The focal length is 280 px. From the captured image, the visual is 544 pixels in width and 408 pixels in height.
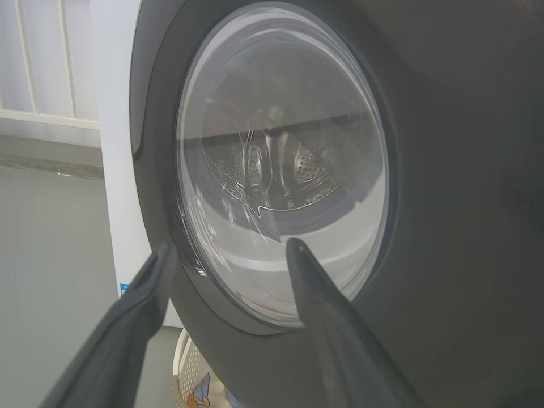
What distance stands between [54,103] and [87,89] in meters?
0.174

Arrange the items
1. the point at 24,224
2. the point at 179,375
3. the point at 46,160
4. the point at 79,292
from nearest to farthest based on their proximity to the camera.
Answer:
the point at 179,375 → the point at 79,292 → the point at 24,224 → the point at 46,160

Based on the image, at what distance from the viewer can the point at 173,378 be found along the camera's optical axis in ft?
1.318

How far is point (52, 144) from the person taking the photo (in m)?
1.200

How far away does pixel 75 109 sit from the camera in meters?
1.069

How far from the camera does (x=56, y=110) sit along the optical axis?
106.3 centimetres

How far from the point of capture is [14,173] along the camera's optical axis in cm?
111.0

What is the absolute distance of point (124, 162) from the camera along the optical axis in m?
0.428

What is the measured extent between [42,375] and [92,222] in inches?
22.04

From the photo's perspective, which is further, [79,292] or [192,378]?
[79,292]

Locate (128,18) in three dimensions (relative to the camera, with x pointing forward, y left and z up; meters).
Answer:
(0.332, 0.185, 0.242)

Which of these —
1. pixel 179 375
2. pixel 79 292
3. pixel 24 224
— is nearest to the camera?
pixel 179 375

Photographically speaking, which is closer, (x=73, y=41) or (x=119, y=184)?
(x=119, y=184)

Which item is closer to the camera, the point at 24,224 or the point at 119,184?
the point at 119,184

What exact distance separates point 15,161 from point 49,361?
1053mm

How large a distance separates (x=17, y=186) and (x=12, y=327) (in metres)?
0.786

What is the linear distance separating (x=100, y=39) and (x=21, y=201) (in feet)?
3.171

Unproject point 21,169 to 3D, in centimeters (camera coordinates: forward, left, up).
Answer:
(114.5, 115.9, 15.8)

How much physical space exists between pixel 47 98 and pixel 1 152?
331mm

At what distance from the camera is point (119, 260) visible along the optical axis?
522 mm

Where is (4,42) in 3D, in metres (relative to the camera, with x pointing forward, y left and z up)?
(0.907, 1.031, 0.627)

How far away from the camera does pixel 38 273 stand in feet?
2.240

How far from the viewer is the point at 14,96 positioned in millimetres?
1011
